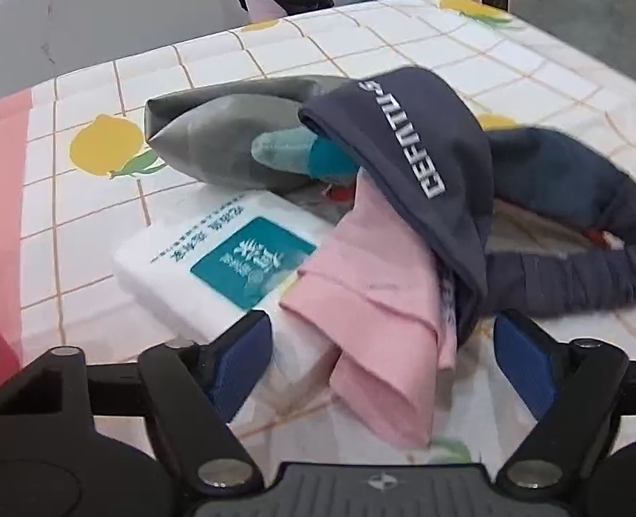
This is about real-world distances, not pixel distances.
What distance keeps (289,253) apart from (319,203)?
3.2 cm

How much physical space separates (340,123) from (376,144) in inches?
0.50

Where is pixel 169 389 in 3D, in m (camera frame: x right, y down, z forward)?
(-0.026, 0.023, 0.088)

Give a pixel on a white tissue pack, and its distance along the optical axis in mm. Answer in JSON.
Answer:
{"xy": [218, 267], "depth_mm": 187}

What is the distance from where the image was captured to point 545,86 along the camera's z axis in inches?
11.48

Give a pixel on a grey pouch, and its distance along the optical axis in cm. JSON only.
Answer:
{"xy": [232, 133], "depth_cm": 19.6}

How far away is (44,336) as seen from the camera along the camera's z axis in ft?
0.629

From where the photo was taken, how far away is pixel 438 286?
15.5 centimetres

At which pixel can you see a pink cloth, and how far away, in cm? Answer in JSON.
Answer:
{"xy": [380, 317], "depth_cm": 15.4}

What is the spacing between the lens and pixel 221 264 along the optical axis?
0.618 feet

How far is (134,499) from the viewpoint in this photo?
0.189 ft

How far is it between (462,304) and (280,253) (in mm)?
67

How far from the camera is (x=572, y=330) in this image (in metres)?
0.174

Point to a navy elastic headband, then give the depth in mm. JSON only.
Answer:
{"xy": [584, 281], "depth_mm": 175}

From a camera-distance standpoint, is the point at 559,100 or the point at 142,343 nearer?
the point at 142,343

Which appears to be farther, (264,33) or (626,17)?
(626,17)

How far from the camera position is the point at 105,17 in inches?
50.58

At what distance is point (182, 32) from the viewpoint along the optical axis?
140.3 cm

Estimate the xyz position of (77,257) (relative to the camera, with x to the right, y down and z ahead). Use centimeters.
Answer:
(-11.0, 0.2, 22.3)

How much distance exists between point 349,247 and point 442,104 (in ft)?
0.198

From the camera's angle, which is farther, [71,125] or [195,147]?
[71,125]
